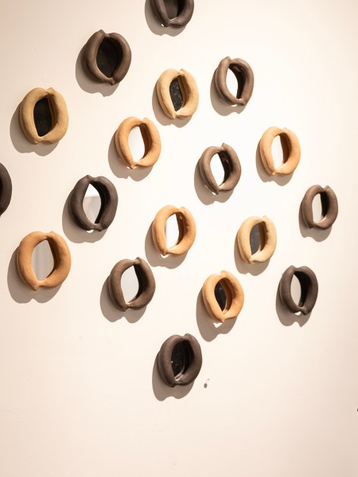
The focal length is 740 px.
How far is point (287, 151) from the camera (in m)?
2.112
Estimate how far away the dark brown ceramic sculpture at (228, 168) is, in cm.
198.0
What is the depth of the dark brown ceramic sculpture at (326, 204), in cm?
221.5
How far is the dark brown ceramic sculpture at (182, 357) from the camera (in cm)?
190.1
